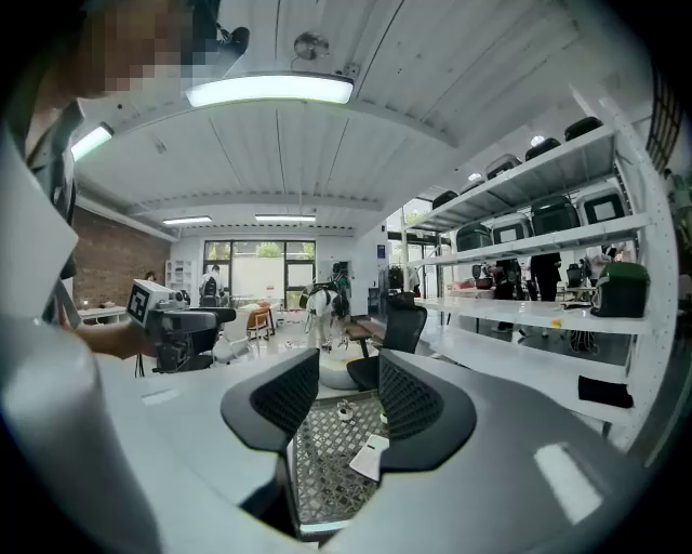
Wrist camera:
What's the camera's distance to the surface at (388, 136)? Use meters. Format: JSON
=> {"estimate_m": 1.6}
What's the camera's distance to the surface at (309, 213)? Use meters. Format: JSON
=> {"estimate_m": 3.8}
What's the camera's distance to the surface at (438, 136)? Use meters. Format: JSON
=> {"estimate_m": 1.3}
